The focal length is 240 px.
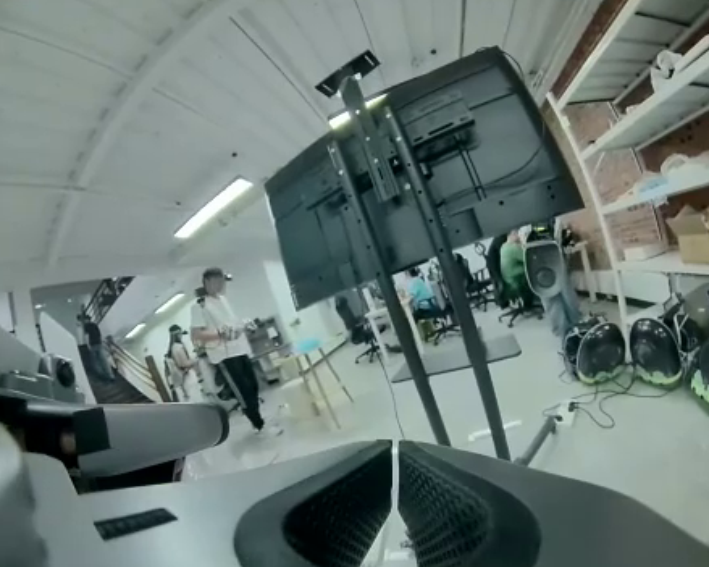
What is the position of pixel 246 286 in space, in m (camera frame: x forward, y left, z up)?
(4.635, 2.067, -0.029)

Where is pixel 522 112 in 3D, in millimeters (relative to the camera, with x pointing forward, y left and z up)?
(612, -508, 581)

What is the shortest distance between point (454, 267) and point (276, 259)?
440.4 cm

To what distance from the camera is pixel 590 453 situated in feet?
1.930

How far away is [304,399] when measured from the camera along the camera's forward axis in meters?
2.376

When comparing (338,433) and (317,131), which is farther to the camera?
(317,131)

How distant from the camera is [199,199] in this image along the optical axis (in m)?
2.978

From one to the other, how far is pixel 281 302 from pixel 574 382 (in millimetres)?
4431

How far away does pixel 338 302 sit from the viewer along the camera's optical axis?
4.106 metres

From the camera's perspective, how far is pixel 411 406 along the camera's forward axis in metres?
1.820

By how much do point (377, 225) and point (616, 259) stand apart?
1.802 meters

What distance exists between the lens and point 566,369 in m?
1.267

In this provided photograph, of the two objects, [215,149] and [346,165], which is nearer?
[346,165]

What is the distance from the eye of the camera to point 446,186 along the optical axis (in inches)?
29.82

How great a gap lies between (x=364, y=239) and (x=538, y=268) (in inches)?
72.38

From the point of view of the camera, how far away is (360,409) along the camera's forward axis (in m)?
2.129

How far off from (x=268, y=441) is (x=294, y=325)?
1220mm

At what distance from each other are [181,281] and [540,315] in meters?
6.456

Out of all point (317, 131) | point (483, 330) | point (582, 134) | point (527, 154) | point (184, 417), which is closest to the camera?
point (184, 417)

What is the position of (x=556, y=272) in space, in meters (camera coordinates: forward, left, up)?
(1.696, -1.722, 0.155)

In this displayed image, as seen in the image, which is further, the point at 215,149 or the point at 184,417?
the point at 215,149

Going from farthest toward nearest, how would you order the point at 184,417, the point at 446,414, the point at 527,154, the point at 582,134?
the point at 582,134, the point at 446,414, the point at 527,154, the point at 184,417

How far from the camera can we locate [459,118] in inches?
25.47
